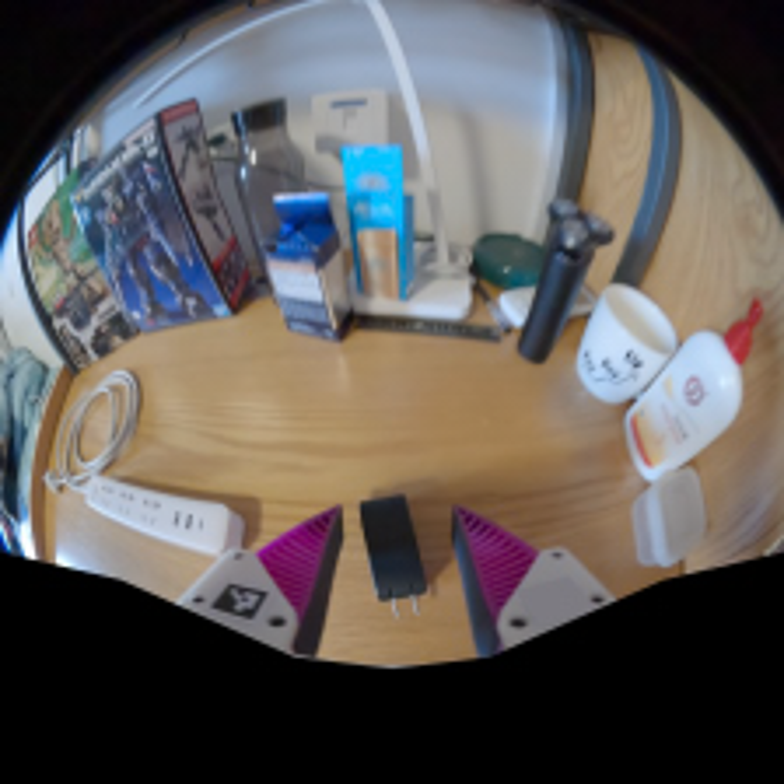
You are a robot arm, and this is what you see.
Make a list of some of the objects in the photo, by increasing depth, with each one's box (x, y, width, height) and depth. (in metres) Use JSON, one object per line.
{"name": "white power strip", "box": [88, 476, 157, 80], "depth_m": 0.180}
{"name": "white cup", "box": [578, 284, 101, 118], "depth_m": 0.194}
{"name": "light blue box", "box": [343, 144, 70, 157], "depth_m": 0.224}
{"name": "model kit box", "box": [266, 192, 84, 148], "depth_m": 0.231}
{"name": "white power strip", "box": [497, 287, 98, 42], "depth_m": 0.308}
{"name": "dark ruler", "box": [354, 315, 146, 28], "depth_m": 0.316}
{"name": "green case", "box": [472, 234, 74, 56], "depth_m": 0.340}

